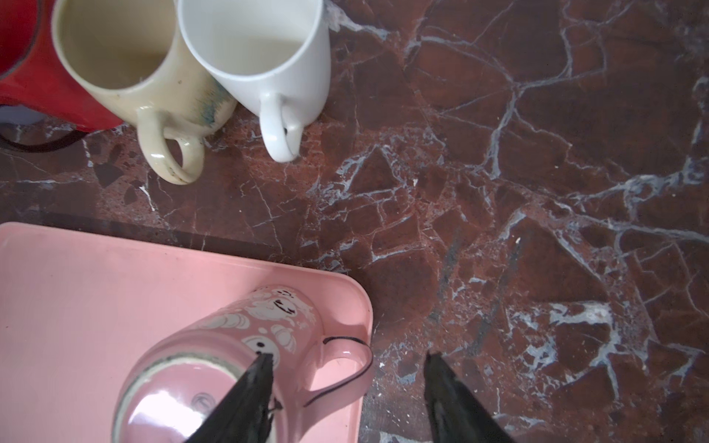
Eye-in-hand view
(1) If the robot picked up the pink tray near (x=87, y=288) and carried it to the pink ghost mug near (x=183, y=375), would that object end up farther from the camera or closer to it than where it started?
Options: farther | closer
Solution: closer
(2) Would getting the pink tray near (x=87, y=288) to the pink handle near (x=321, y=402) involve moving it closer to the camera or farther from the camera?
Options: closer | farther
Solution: closer
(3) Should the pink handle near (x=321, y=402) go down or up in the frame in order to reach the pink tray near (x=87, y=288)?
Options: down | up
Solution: up
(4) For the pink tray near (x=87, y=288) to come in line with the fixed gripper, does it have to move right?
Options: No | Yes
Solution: Yes
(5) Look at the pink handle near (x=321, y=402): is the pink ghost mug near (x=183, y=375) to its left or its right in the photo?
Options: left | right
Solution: left
